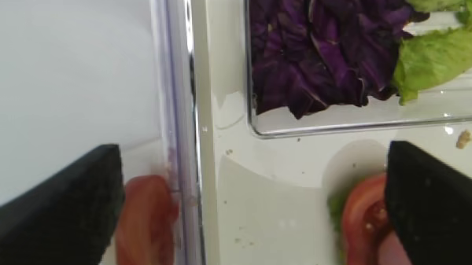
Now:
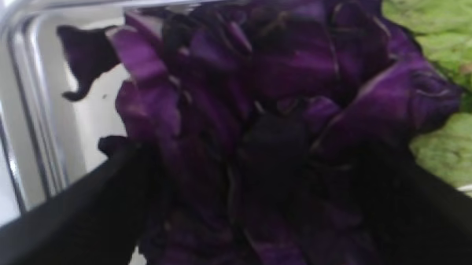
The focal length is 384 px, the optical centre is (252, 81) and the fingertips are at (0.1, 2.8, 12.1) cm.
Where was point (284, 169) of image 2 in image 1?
out of view
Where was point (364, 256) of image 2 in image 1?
[376, 54]
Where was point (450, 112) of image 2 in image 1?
out of view
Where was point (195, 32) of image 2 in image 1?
out of view
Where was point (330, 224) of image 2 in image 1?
[360, 30]
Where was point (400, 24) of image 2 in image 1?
out of view
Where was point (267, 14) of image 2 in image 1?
out of view
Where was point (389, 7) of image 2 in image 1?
out of view
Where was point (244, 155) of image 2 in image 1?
out of view
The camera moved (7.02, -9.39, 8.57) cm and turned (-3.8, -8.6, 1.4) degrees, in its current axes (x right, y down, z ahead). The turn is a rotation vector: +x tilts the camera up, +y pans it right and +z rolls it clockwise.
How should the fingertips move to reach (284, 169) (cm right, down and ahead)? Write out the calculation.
Match in image 1: out of view, so can't triangulate
Depth ≈ 12.0 cm
Right of the camera = (x - centre x) × depth / focal length = (284 - 252) × 12.0 / 384 = 1.0 cm
Down from the camera = (y - centre y) × depth / focal length = (169 - 81) × 12.0 / 384 = 2.8 cm
Offset = (right, down, depth) - fingertips = (1.0, 2.8, 12.0) - (0.1, 2.8, 12.1) = (0.9, 0.0, -0.1) cm
Is that point where the fingertips would close? yes
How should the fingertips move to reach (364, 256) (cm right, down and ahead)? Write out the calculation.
Match in image 1: (376, 54)
Lens distortion: small
Corrected for the turn = (376, 54) rotated by (3.8, 8.6, -1.4) degrees = (444, 22)
Disparity in y = 22 - 256 = -234 px
Pixels from centre = 22 - 81 = -59 px
Depth = (focal length × move down - pixels from centre × move ahead) / disparity = (384 × (-9.39) - (-59) × 8.57) / (-234) = (-3605.76 - (-505.63)) / (-234) = -3100.13 / (-234) = 13.2 cm
Right of the camera = (x - centre x) × depth / focal length = (364 - 252) × 13.2 / 384 = 3.8 cm
Down from the camera = (y - centre y) × depth / focal length = (256 - 81) × 13.2 / 384 = 6.0 cm
Offset = (right, down, depth) - fingertips = (3.8, 6.0, 13.2) - (0.1, 2.8, 12.1) = (3.7, 3.2, 1.1) cm
Is that point where the fingertips would close? no
